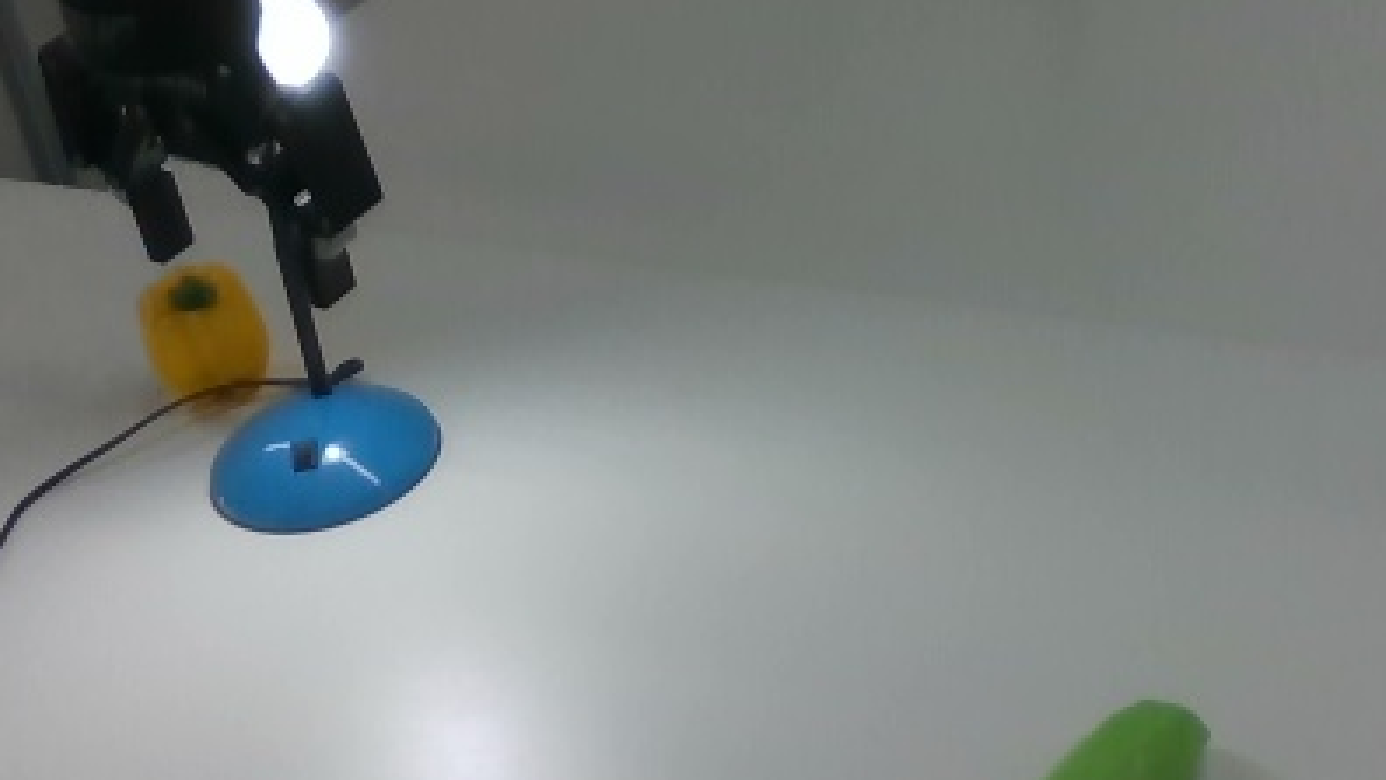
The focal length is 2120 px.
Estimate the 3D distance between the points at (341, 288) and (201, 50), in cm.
11.7
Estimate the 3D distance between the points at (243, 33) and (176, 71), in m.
0.030
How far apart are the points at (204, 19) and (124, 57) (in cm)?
3.4
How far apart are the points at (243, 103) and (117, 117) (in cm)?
10.8
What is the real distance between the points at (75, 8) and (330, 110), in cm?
10.0
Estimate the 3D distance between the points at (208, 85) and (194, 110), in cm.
1.4
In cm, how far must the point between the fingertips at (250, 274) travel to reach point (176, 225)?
4.5
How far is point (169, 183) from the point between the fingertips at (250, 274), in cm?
5.4
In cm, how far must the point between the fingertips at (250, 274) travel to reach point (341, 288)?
5.7
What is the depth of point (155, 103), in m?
0.850
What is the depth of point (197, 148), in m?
0.843
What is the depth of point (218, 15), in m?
0.808
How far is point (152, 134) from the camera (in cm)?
86.6
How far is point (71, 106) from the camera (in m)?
0.882
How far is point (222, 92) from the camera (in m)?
0.827
